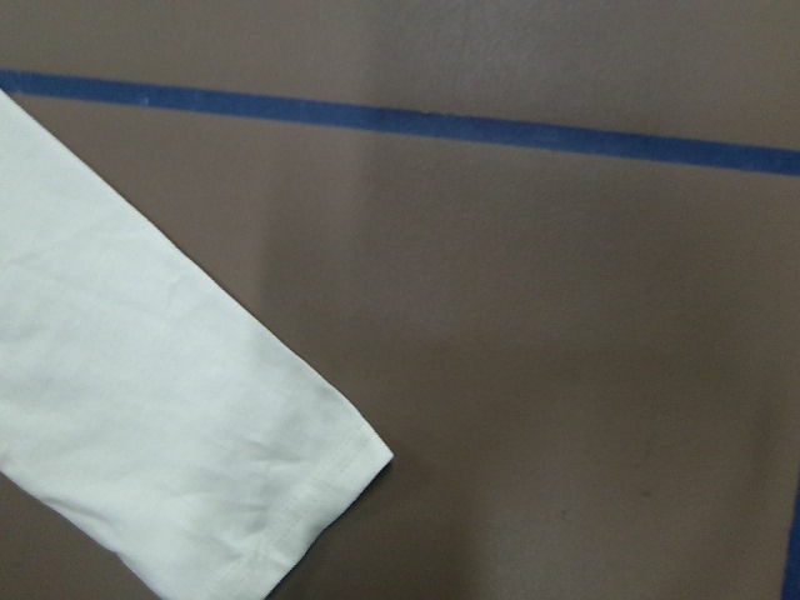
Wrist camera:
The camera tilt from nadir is 5 degrees.
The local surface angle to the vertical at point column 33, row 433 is 88 degrees.
